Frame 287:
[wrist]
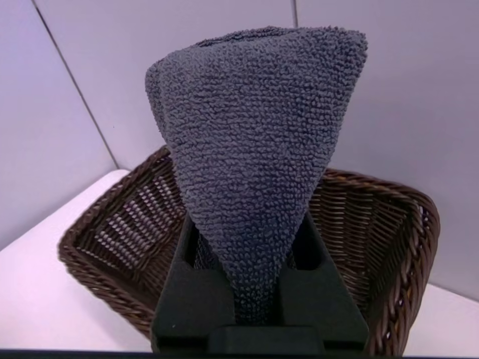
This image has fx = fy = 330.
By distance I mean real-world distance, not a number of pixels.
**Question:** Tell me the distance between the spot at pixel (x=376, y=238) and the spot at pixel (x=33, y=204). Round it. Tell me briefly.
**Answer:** The distance is about 51 cm.

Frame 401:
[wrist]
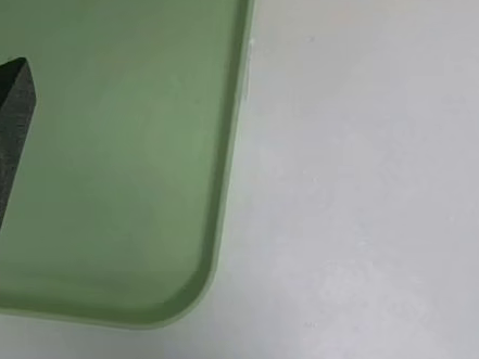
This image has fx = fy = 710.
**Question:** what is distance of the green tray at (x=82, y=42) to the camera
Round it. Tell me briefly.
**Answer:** It's roughly 33 cm from the lens.

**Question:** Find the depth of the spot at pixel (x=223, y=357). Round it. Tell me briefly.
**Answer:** Looks like 35 cm.

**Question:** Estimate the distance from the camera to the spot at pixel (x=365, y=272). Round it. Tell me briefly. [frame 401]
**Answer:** That's 35 cm.

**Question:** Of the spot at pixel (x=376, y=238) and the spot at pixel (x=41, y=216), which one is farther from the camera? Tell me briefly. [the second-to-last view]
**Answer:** I think the spot at pixel (x=41, y=216).

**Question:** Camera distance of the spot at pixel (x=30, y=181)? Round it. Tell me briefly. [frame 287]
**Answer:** I'd estimate 50 cm.

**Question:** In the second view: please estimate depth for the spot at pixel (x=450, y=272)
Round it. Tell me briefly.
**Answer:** 36 cm or so.

